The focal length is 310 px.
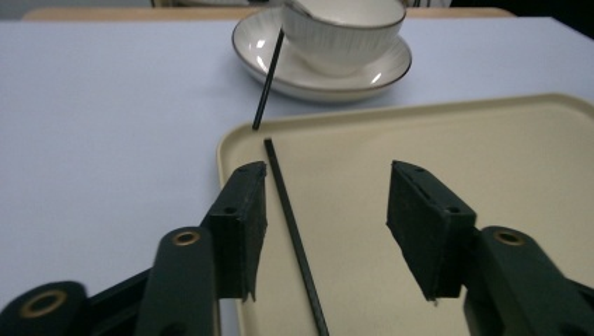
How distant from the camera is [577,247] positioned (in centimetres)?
20.5

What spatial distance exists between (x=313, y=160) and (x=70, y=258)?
0.16m

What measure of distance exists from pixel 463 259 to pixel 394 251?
12.3 cm

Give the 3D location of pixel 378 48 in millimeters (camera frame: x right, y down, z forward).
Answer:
(71, -104, 263)

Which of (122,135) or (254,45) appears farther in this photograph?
(254,45)

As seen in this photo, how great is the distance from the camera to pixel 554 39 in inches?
17.97

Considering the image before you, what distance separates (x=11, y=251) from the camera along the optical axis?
0.17m

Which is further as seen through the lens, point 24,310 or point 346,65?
point 346,65

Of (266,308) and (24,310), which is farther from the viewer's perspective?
(266,308)

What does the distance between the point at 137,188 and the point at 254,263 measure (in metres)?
0.16

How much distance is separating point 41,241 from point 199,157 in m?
0.10

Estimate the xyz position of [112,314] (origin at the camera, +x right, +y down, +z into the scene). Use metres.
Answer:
(-0.037, 0.029, 0.061)

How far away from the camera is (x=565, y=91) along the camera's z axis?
0.35m

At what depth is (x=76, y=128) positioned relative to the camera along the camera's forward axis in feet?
0.78

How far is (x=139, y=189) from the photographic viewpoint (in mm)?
203

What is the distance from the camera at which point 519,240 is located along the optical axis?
0.07m

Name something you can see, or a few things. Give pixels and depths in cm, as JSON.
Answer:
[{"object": "chopstick", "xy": [294, 237], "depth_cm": 18.6}]

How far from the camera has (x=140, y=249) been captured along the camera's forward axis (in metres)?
0.17
